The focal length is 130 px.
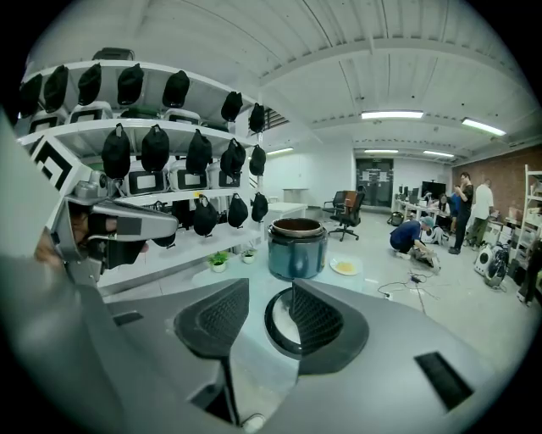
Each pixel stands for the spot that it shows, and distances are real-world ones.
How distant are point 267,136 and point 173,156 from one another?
13.310ft

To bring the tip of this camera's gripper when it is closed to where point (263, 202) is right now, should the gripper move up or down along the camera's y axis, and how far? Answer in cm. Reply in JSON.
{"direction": "up", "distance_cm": 17.1}

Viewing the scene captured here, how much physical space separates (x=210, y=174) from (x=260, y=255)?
81.6 centimetres

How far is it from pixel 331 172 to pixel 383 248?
303.9cm

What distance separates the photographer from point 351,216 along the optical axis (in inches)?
91.10

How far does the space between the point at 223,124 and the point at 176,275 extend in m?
1.890

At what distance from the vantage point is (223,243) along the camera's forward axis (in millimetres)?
955

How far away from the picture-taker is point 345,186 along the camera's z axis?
3.894 meters

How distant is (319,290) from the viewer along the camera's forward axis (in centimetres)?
8.3

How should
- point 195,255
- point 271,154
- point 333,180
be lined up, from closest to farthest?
point 195,255 → point 333,180 → point 271,154

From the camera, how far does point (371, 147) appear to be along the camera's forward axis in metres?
3.519

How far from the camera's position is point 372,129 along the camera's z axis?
2.654m

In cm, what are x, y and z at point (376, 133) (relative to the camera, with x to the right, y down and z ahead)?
(328.4, -252.1, 281.3)

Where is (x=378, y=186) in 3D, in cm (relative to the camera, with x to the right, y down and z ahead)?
(452.1, -123.2, 428.8)

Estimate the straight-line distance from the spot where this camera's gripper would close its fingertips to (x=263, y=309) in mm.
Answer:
352

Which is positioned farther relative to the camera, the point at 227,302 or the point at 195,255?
the point at 195,255

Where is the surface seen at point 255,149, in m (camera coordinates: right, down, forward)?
(-0.118, -0.559, 1.007)

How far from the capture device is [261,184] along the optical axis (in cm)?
115.7

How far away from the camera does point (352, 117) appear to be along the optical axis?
2364 mm

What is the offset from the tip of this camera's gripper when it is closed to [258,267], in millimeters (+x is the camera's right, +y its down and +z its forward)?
(-45, 200, 491)

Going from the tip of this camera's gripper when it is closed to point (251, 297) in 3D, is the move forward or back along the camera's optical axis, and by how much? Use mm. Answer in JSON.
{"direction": "forward", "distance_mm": 303}

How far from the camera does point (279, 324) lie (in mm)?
281

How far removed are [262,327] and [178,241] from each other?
962 mm

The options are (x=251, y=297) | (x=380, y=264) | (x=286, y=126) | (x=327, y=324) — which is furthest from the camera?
(x=286, y=126)

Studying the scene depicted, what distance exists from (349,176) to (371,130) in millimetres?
1617

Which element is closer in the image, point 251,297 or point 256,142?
point 251,297

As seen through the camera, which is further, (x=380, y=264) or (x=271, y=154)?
(x=271, y=154)
